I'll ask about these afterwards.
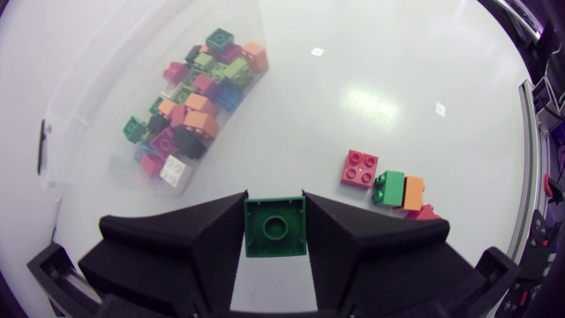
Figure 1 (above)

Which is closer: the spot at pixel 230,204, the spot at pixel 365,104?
the spot at pixel 230,204

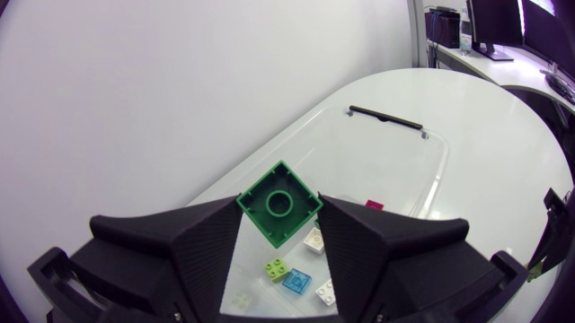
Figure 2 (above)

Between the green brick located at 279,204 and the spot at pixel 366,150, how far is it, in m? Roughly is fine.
0.23 meters

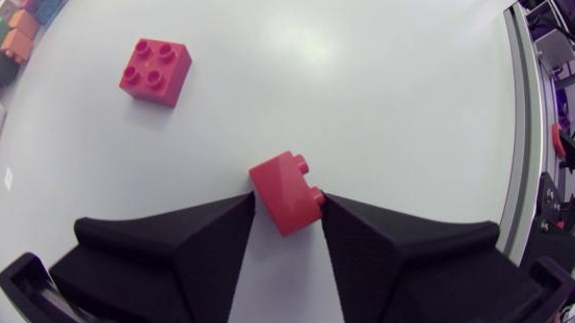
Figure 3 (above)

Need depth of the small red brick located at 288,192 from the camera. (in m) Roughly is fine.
0.10 meters

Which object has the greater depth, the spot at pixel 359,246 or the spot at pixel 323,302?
the spot at pixel 323,302

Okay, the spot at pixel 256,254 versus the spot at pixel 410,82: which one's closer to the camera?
the spot at pixel 256,254

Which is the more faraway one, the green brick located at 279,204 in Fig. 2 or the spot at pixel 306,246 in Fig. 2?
the spot at pixel 306,246 in Fig. 2

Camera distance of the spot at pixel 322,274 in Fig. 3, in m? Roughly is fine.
0.13 meters

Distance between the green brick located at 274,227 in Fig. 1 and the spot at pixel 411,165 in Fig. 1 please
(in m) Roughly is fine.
0.18 meters

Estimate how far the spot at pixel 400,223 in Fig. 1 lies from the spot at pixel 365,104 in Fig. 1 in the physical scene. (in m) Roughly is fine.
0.20 meters

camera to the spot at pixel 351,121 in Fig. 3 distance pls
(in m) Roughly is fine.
0.13 meters

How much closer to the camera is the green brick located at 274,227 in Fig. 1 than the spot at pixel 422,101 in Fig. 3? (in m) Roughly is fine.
0.05 meters

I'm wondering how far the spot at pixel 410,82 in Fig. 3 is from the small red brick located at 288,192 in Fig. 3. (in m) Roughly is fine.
0.12 meters

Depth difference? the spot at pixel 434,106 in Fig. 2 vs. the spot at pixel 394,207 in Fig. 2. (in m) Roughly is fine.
0.18 meters

